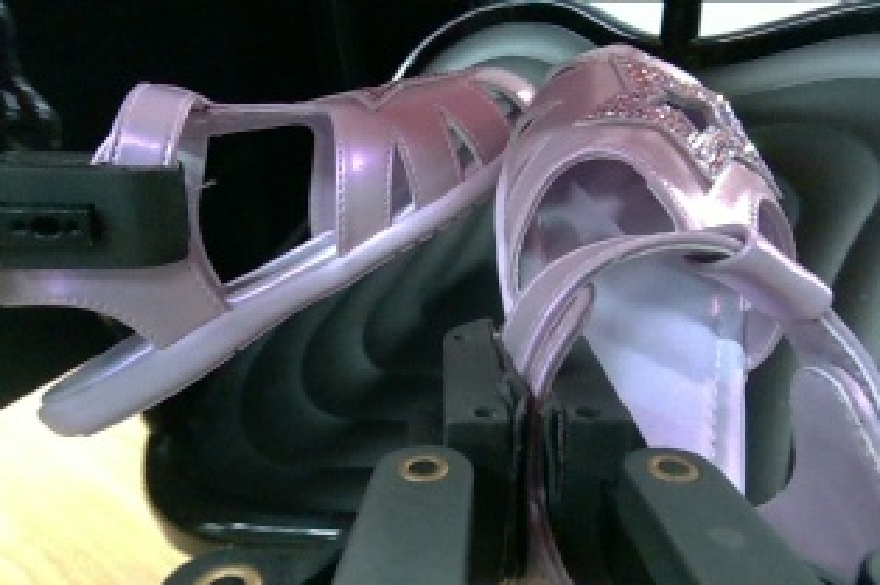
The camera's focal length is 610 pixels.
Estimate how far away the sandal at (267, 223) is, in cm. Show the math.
Physical size ≈ 6.4 cm
Opposite edges: (186, 90), (315, 300)
Size in the image = √((315 - 186)² + (300 - 90)²) = 246 px
Distance from the camera = focal length · physical size / size in the image = 610 · 6.4 / 246 = 15.9 cm
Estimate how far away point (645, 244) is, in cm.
11.3
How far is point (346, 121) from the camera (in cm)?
16.5
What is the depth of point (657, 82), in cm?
13.1
